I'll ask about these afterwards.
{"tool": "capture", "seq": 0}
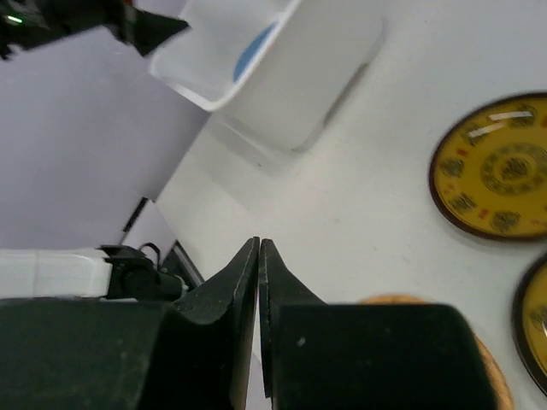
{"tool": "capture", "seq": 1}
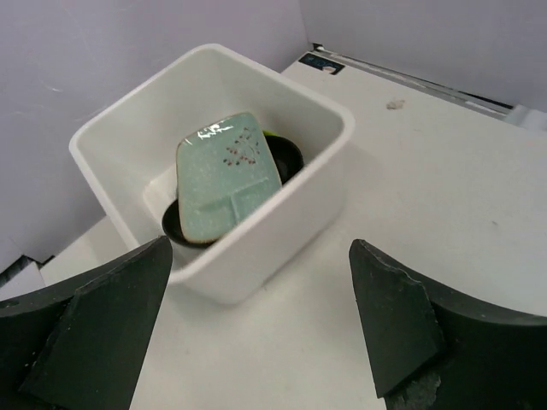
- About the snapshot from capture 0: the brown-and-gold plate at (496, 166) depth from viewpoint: 32.2 cm.
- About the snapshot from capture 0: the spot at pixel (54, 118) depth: 63.6 cm.
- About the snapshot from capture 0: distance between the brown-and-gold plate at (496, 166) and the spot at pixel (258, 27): 53.9 cm.
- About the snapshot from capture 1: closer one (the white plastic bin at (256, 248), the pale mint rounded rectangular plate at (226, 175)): The white plastic bin.
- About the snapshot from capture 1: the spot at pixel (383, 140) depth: 54.6 cm.
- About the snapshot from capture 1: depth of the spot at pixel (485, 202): 44.3 cm.
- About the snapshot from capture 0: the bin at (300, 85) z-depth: 42.4 cm.
